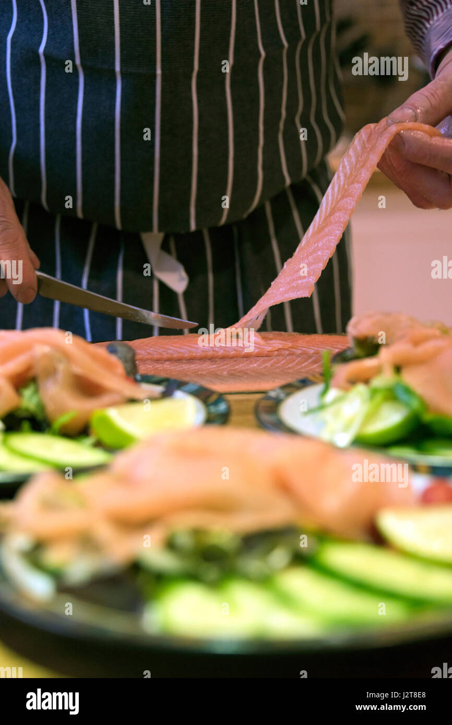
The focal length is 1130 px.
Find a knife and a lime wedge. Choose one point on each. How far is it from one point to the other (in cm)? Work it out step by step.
Knife: pixel (103, 303), depth ≈ 97.8 cm
Lime wedge: pixel (141, 420), depth ≈ 74.0 cm
Offset across the image ≈ 10.2 cm
Depth offset = 97.8 - 74.0 = 23.8 cm
Total distance = √(offset across the image² + depth offset²) = √(10.2² + 23.8²) = 25.9 cm
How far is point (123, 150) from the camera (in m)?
1.058
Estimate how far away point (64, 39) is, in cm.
101.5
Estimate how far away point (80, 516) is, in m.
0.600
